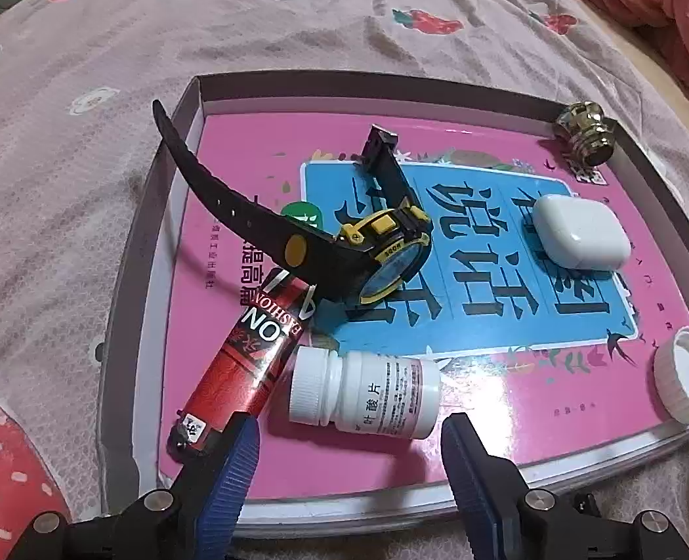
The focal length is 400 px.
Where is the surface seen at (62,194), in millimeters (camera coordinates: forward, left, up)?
(178, 152, 50)

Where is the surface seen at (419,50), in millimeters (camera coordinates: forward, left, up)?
(302, -62, 197)

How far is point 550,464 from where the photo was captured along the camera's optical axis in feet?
0.440

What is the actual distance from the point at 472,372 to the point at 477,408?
0.015m

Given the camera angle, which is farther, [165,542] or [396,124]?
[396,124]

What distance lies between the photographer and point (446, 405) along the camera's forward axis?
144mm

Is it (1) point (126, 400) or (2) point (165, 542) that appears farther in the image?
(1) point (126, 400)

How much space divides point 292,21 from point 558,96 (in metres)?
0.247

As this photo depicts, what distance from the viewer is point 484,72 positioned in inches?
11.87

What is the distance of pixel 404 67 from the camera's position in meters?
0.284

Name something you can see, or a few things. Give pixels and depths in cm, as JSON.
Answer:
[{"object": "white pill bottle", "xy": [363, 395], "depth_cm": 11.7}, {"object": "strawberry-print bedspread", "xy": [32, 141], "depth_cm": 19.8}, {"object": "black-and-yellow watch", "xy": [380, 253], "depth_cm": 13.1}, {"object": "red-and-black tube", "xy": [241, 371], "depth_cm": 13.2}, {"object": "brass knob", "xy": [583, 131], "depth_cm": 22.6}, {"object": "white earbud case", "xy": [579, 231], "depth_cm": 17.9}]

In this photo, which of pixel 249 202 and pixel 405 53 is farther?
pixel 405 53

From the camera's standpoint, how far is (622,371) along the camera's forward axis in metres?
0.159

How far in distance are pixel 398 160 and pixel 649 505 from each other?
22.6cm

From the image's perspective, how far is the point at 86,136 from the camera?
0.204 m

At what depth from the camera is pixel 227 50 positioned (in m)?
0.271

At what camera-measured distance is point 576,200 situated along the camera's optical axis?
19.1 cm

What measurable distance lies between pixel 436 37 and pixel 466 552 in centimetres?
38.6
